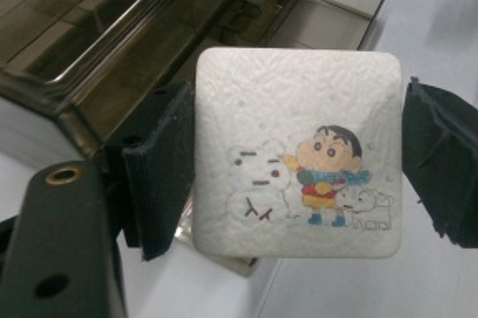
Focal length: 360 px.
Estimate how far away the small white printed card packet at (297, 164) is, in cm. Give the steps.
Physical span ≈ 5.2 cm
Edges: (296, 255), (300, 50)
Span in the image = sqrt((300 - 296)^2 + (255 - 50)^2) = 205 px
Distance from the camera = focal length * physical span / span in the image = 360 * 5.2 / 205 = 9.1 cm
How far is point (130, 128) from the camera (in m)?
0.07
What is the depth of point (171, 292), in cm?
18.4
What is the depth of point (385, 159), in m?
0.09
